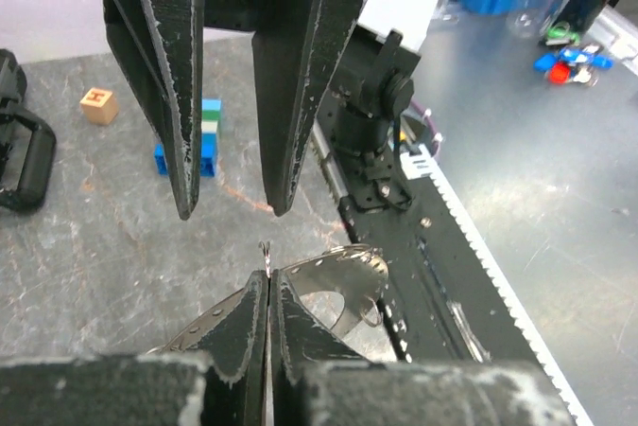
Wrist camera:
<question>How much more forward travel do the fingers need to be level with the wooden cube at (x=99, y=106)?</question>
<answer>348 mm</answer>
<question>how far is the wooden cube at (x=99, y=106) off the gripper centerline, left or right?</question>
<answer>left 208 mm</answer>
